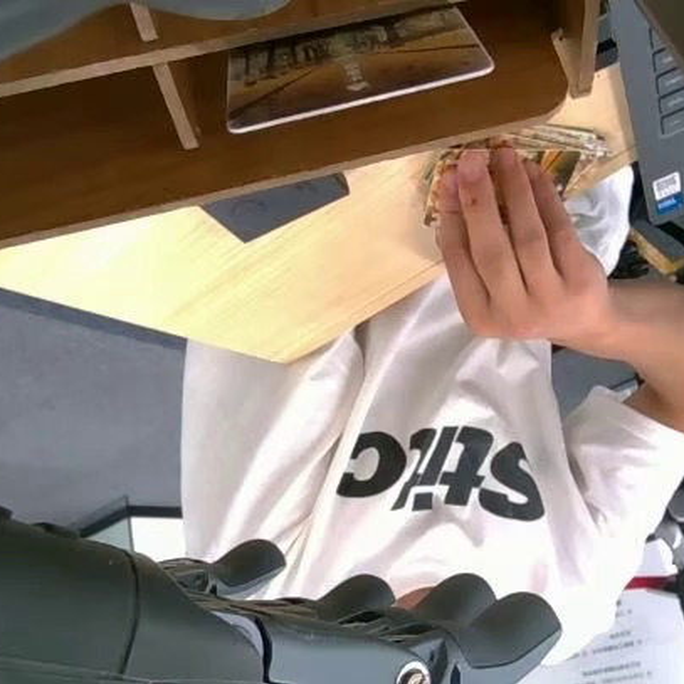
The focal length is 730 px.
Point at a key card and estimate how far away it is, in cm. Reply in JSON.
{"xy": [358, 69], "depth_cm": 15.6}
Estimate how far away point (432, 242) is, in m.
0.492
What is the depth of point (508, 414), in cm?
64.6
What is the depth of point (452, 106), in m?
0.191
